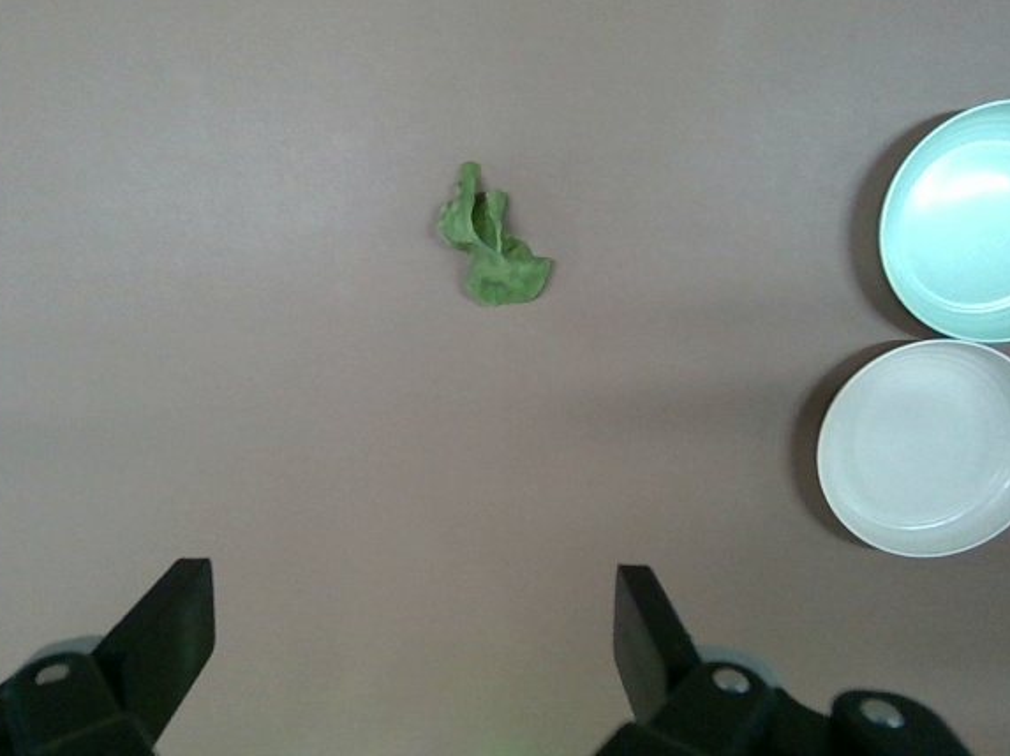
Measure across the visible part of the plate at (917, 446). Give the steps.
Physical span ≈ 19.6 cm
Edges: (917, 342), (917, 555)
Apparent span = 555 − 342 = 213 px
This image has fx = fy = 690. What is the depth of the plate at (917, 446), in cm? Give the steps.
Distance from the camera = focal length × physical span ÷ apparent span = 690 × 19.6 ÷ 213 = 63.5 cm
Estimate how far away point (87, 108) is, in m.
0.60
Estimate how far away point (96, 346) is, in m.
0.63
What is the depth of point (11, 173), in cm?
61.1
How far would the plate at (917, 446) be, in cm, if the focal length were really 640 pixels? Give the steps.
Distance from the camera = focal length × physical span ÷ apparent span = 640 × 19.6 ÷ 213 = 58.9 cm
